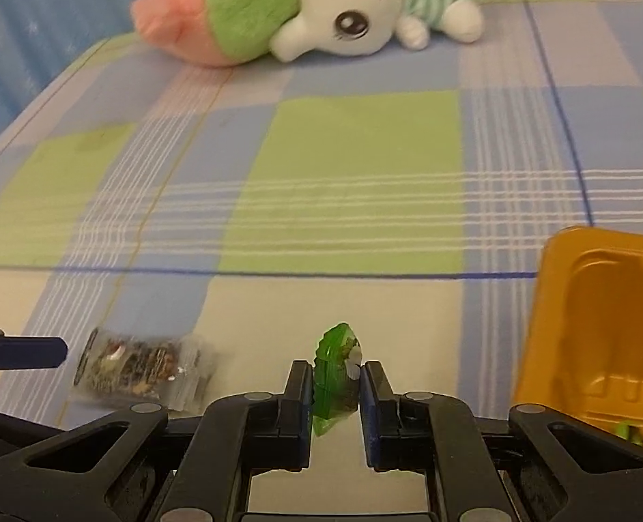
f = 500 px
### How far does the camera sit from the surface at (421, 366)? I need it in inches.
Estimated at 9.3 inches.

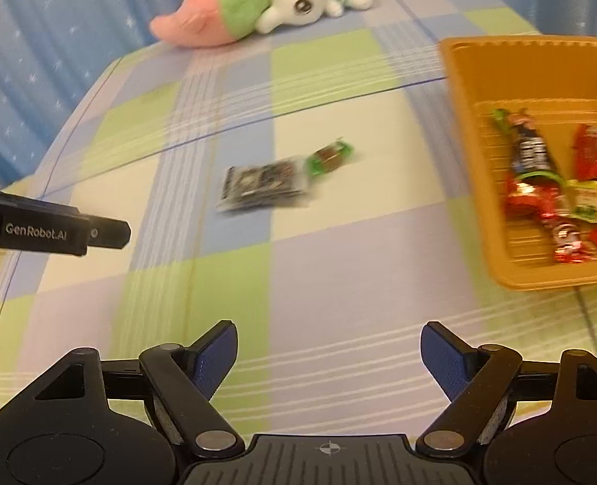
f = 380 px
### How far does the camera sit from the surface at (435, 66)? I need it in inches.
Estimated at 15.8 inches.

